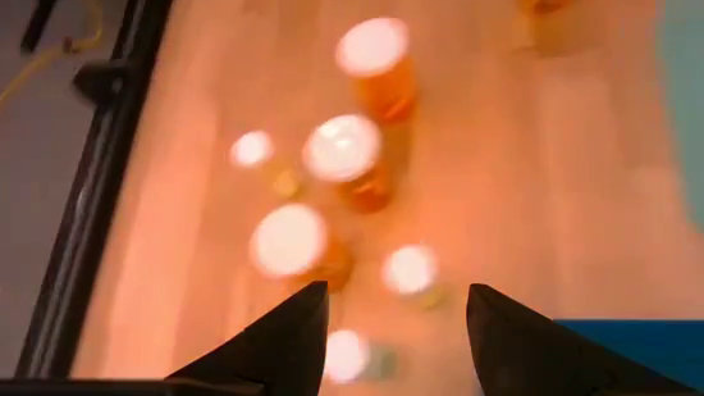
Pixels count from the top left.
What is the current distance between the fingertips and the white cap at (342, 146) (mm)? Say it as you would aloud. -> One hundred sixty-two millimetres
